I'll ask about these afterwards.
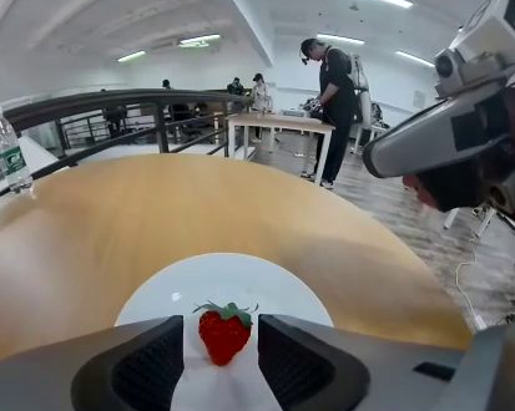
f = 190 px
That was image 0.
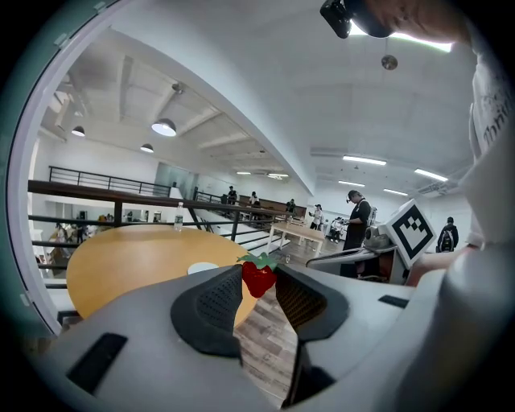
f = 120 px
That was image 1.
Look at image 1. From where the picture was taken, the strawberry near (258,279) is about 9.5 centimetres away.
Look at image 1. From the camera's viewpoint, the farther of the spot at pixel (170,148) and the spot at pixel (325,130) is the spot at pixel (170,148).
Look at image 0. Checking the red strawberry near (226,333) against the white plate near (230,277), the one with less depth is the red strawberry.
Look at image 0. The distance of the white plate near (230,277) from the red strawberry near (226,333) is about 6.0 centimetres.
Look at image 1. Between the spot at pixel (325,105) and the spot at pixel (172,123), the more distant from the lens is the spot at pixel (325,105).
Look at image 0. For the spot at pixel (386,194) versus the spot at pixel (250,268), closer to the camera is the spot at pixel (250,268).
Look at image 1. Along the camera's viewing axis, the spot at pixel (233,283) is 8.1 centimetres out.
